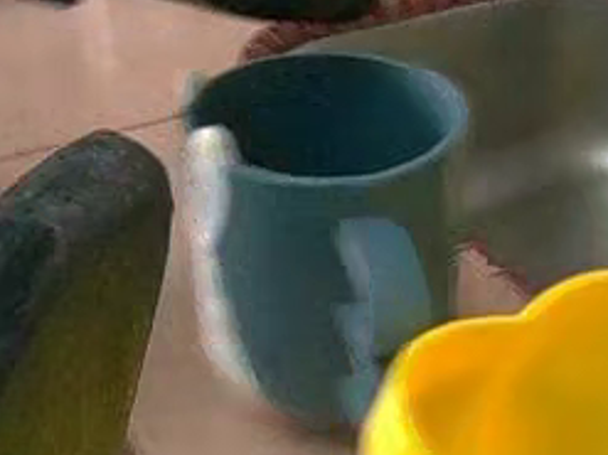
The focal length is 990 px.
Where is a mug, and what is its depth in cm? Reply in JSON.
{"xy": [350, 190], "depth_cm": 24.4}
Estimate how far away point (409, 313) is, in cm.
23.6
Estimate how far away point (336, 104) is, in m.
0.317
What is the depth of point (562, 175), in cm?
73.5
